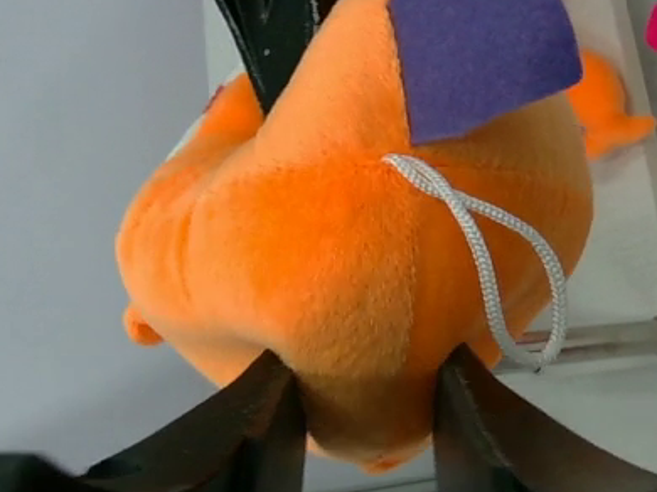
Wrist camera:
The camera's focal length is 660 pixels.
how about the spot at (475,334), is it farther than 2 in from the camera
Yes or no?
yes
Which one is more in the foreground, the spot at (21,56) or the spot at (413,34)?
the spot at (413,34)
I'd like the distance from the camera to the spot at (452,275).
4.7 in
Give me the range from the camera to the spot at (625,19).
19.8 in
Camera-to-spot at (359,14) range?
4.9 in
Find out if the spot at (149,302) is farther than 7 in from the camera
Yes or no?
no
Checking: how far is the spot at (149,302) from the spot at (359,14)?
2.9 in
